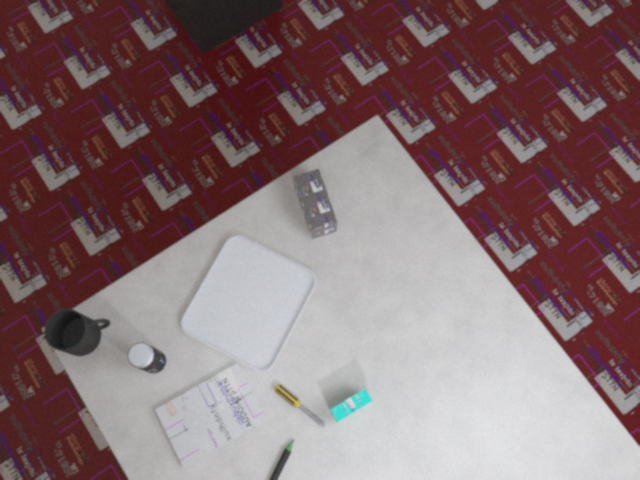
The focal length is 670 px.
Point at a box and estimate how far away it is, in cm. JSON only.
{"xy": [351, 405], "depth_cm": 138.9}
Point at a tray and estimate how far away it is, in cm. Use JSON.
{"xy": [249, 303], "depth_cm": 152.1}
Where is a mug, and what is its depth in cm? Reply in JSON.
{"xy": [72, 330], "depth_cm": 150.1}
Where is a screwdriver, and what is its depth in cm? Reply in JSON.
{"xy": [296, 403], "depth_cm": 144.4}
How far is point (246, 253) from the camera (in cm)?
155.4
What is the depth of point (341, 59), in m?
2.542
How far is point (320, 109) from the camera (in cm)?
248.2
